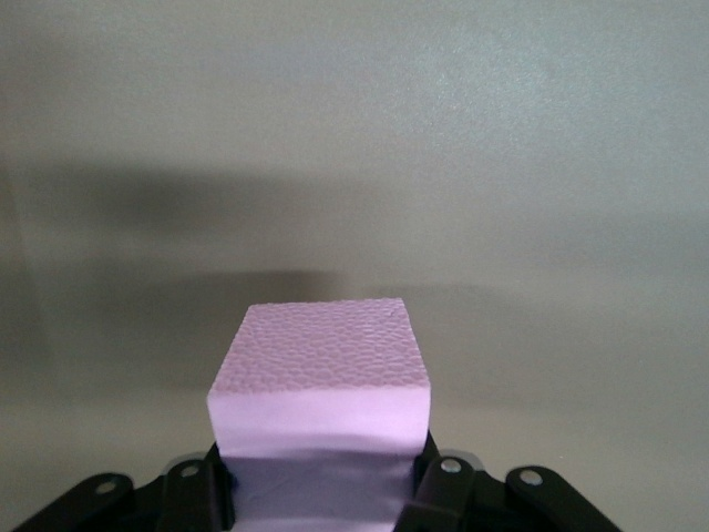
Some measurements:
> The spot at x=615, y=459 and the spot at x=260, y=251: which is further from the camera?
The spot at x=615, y=459.
> depth of the spot at x=147, y=411
Roughly is fine.
26 cm.
> Tell me how far into the scene the spot at x=389, y=196 sits, measured from the camera. Roughly is fine.
23 cm.
